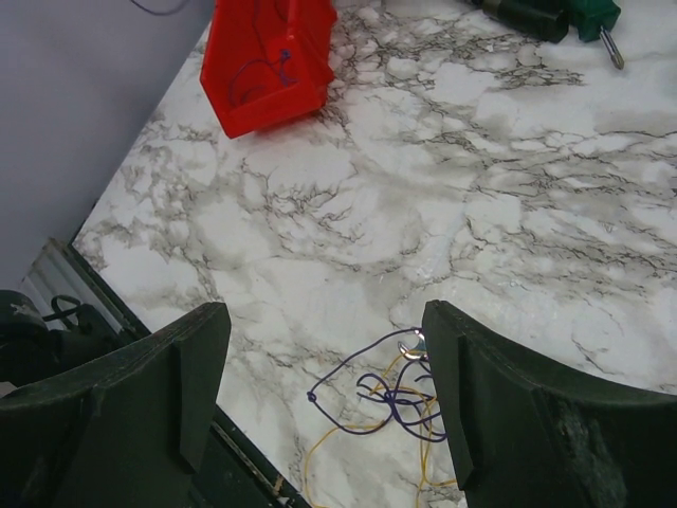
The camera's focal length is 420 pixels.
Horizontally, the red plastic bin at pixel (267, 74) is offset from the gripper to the left.
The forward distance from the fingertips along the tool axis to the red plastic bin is 16.0 inches.
